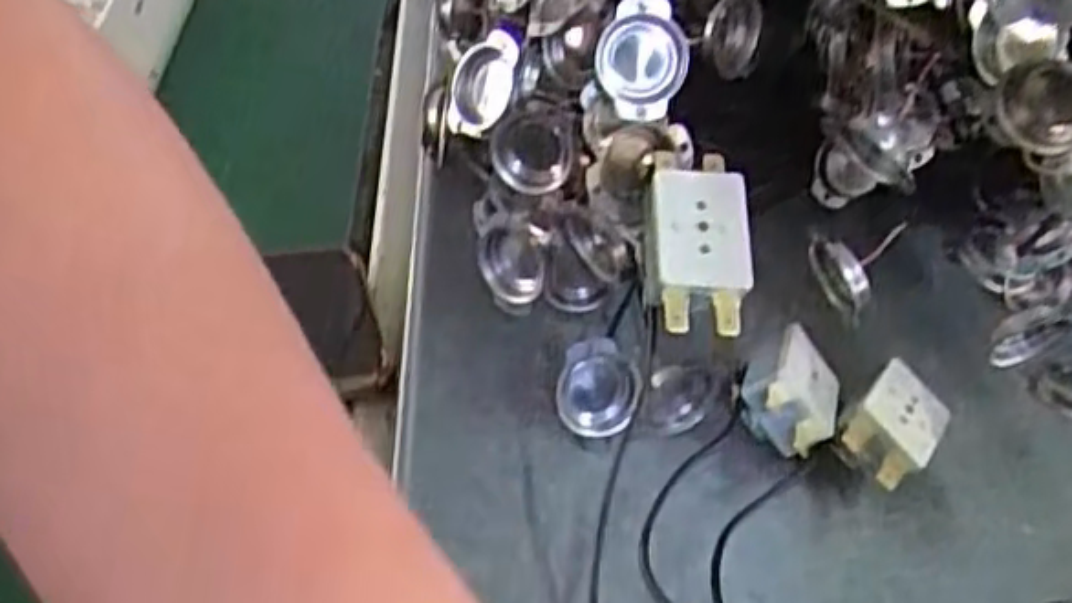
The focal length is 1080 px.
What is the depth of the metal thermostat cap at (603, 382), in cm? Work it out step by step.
Endpoints: (597, 337), (597, 439)
Real span: about 3.3 cm
Apparent span = 439 - 337 = 102 px
Depth = focal length * real span / apparent span = 1080 * 3.3 / 102 = 34.9 cm
